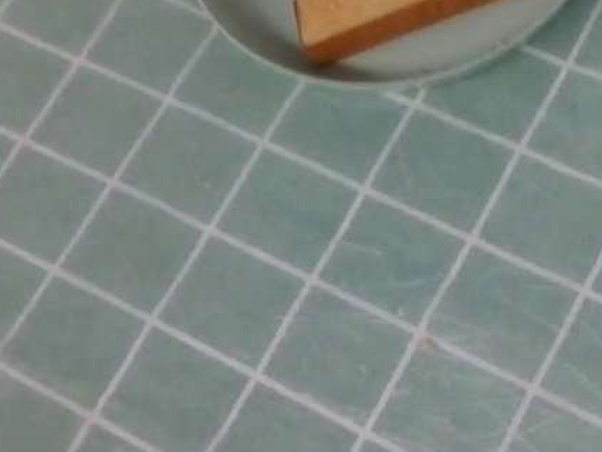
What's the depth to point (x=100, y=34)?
22.7 inches
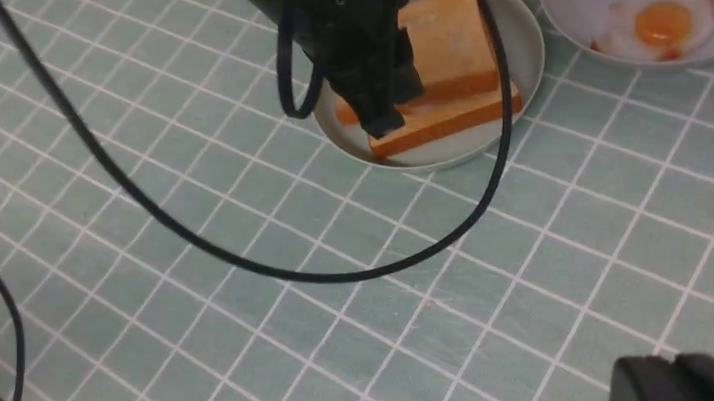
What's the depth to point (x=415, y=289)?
20.2 inches
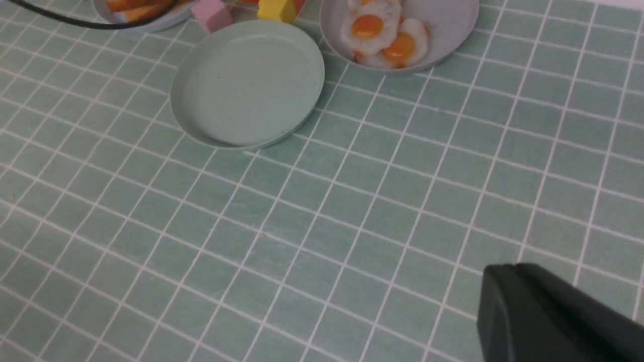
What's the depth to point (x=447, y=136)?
18.9 inches
